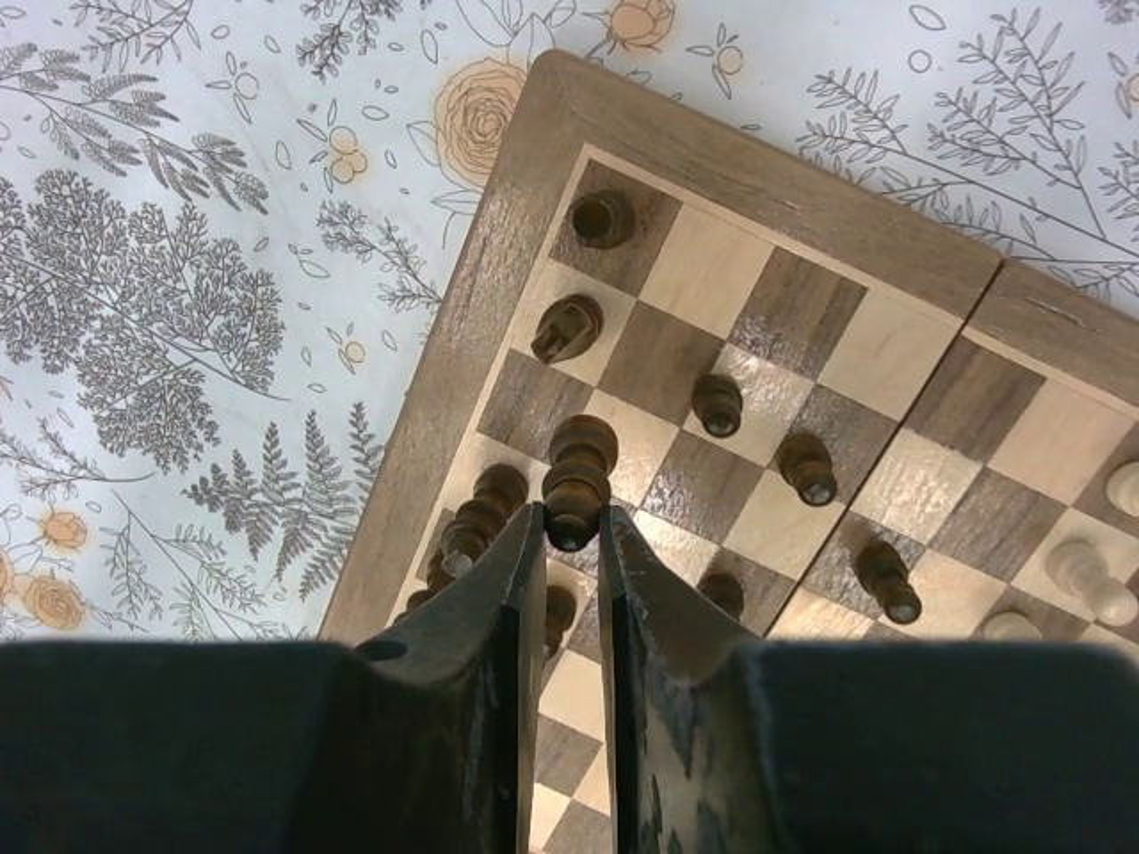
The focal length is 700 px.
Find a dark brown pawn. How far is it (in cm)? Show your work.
Position in the image: (880, 568)
Edge pixels: (864, 548), (916, 618)
Apparent size = √((916 - 864)² + (618 - 548)²) = 87 px
Physical size ≈ 2.6 cm
Distance = focal length × physical size / apparent size = 700 × 2.6 / 87 = 20.9 cm
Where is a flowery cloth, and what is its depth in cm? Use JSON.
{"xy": [242, 182], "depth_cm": 24.2}
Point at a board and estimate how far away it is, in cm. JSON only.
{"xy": [872, 330], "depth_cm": 20.4}
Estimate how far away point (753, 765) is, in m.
0.033
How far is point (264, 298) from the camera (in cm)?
25.4
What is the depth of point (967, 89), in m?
0.205
